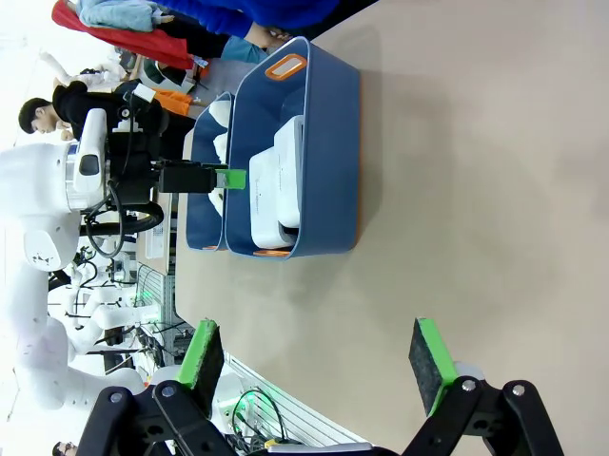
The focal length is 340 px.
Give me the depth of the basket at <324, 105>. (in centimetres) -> It's roughly 37.8 cm from the lens.
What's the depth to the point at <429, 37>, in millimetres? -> Roughly 335 mm from the viewpoint.
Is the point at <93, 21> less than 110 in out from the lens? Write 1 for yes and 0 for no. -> 1
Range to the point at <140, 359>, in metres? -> Its depth is about 2.465 m.
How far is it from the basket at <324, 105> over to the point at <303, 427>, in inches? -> My estimate is 27.8 in.
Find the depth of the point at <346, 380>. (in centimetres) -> Roughly 42.3 cm from the viewpoint.
